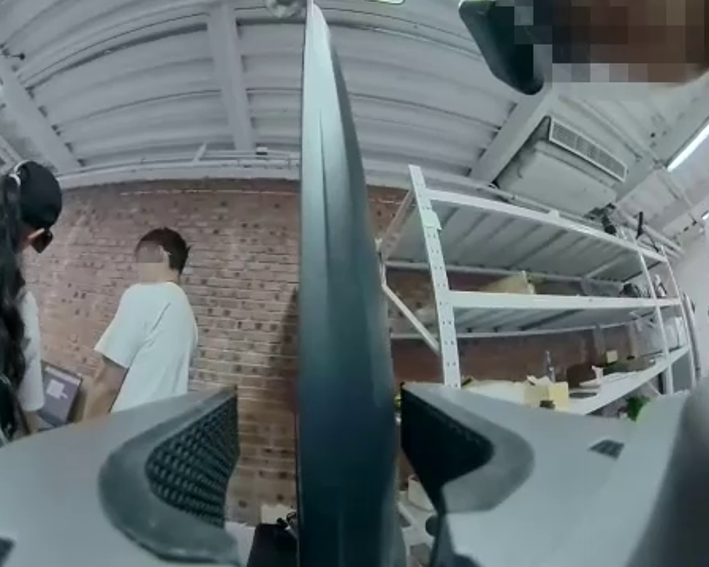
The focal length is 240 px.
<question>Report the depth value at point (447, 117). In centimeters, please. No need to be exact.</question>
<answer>156 cm</answer>
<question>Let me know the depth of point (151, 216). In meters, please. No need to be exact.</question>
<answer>1.34 m</answer>
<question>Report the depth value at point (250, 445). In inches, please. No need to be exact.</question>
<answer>39 in</answer>
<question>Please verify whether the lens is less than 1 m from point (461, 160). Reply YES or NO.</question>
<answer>NO</answer>
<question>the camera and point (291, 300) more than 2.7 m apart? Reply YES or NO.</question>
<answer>NO</answer>
